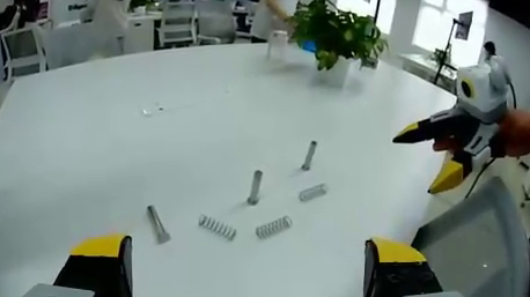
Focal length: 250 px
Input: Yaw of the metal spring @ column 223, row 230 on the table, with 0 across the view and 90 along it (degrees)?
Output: 21 deg
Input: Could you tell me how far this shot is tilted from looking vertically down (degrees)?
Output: 56 deg
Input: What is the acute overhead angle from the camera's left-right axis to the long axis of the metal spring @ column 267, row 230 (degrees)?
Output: 31 deg
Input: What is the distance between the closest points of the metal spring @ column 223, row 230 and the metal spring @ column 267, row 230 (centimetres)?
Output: 2.8 cm
